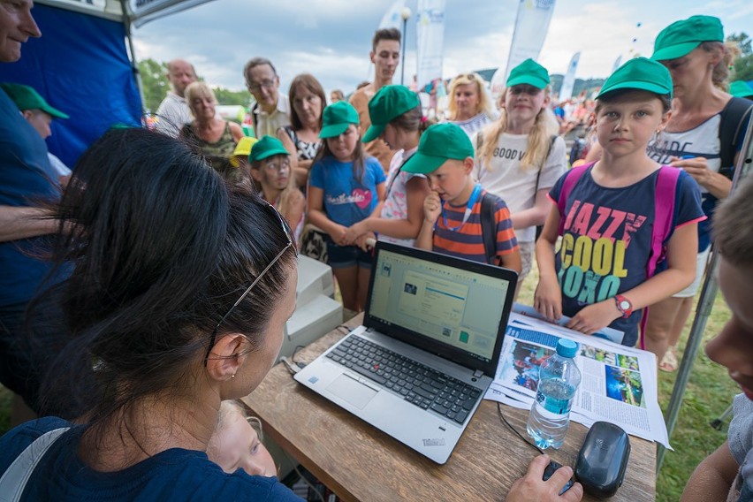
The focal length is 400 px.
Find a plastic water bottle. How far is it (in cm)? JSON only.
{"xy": [554, 397], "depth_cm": 70.5}
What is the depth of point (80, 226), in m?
0.447
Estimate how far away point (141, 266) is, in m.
0.438
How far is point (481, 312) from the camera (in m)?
0.798
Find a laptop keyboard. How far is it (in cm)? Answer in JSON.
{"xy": [406, 377], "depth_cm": 80.8}
